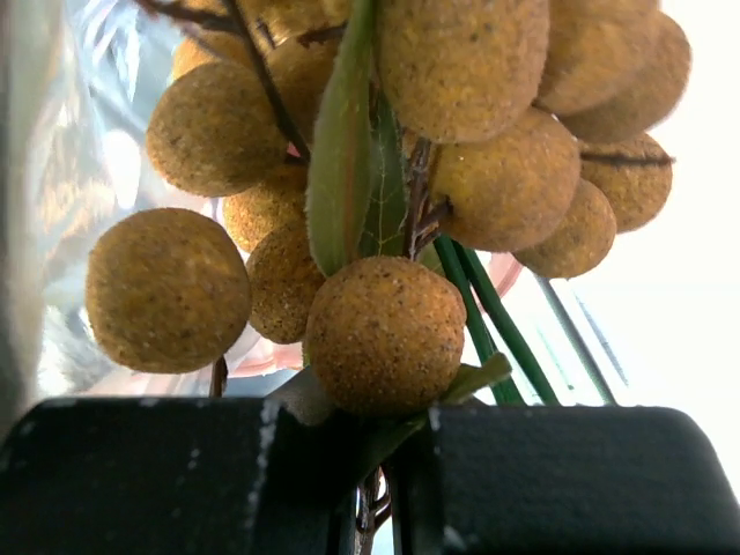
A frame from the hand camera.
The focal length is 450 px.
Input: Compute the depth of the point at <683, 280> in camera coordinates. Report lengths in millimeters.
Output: 292 mm
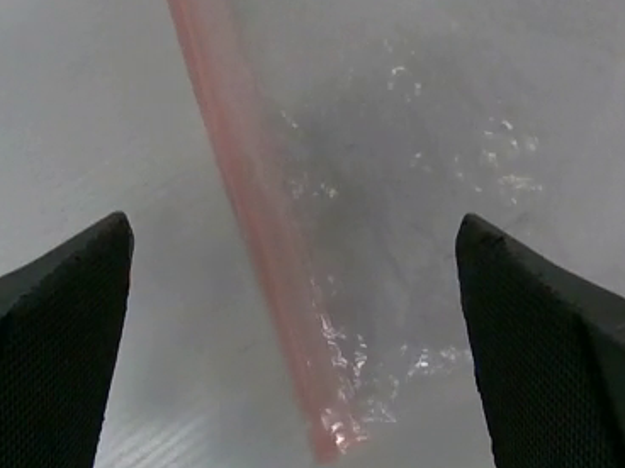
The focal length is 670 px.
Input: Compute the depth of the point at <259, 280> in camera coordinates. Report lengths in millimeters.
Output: 215 mm
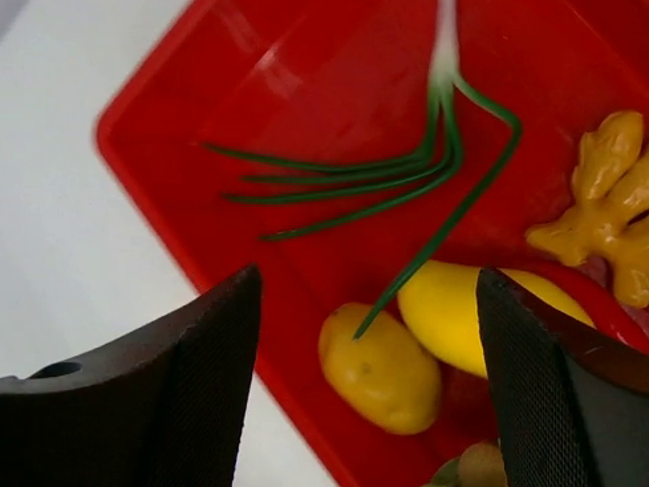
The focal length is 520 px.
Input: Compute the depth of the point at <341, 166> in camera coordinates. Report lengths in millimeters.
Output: 368 mm
